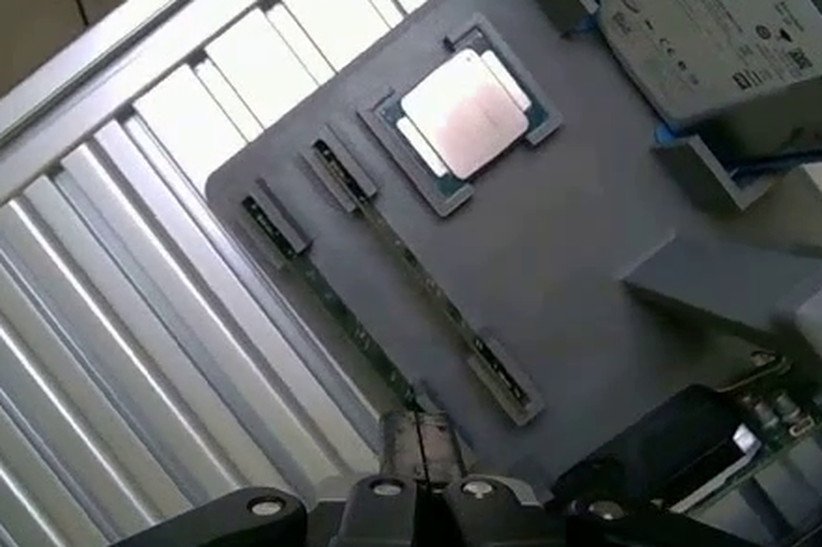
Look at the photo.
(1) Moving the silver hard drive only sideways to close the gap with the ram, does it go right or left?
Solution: left
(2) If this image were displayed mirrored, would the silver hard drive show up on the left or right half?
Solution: left
